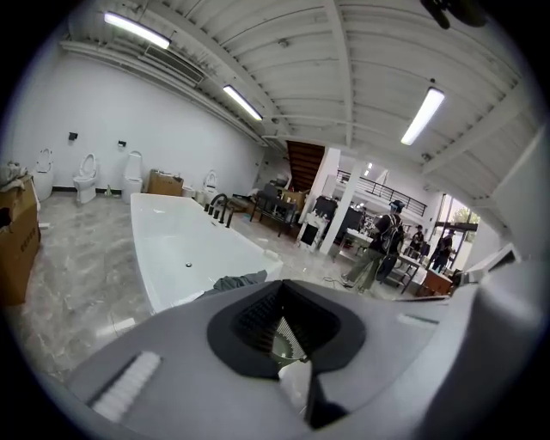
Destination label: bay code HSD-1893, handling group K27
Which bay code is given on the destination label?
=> The bay code on the destination label is HSD-1893.
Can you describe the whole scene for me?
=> This is a large, bright indoor space with white walls, a white beamed ceiling with long lights, and a shiny grey floor. Bathroom fixtures stand on the left side, with cardboard boxes nearby. On the right, a few people are around tables covered with assorted items.
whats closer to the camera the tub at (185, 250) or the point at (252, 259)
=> The point at (252, 259).
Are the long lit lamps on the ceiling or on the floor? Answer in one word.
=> Ceiling
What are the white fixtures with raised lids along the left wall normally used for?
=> Going to the bathroom
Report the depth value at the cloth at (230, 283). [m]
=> 0.46m.
